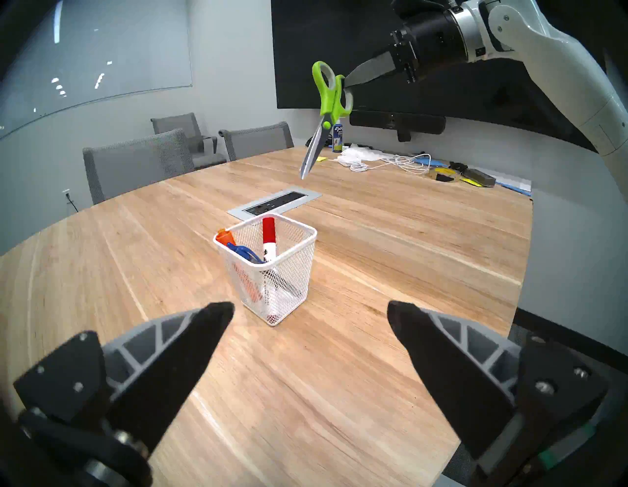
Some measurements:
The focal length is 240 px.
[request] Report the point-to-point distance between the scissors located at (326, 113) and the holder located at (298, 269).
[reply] approximately 0.193 m
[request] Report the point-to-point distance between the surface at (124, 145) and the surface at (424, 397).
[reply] approximately 1.272 m
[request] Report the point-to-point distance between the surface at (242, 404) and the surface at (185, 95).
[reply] approximately 2.888 m
